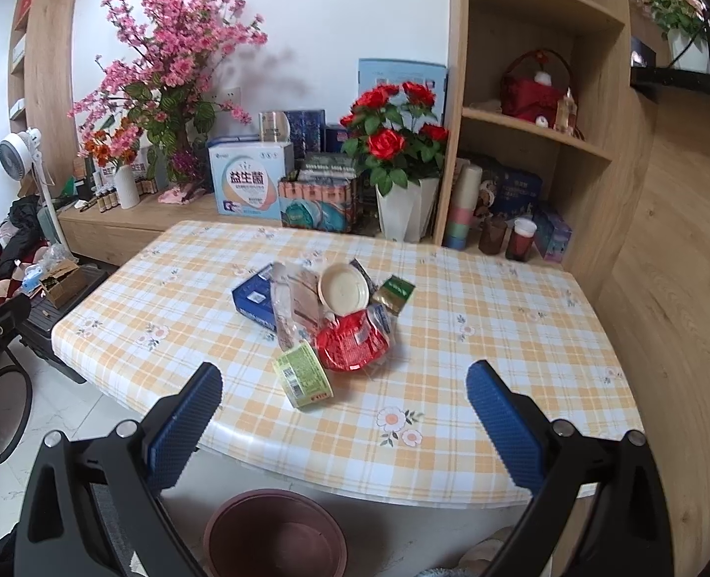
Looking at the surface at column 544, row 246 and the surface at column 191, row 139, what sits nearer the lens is the surface at column 544, row 246.
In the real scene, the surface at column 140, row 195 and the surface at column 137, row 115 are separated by 51.2cm, point to point.
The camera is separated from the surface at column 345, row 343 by 43.2cm.
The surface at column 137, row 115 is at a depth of 77.0cm.
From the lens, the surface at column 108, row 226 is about 98.7cm away.
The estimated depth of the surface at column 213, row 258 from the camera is 68.1cm.
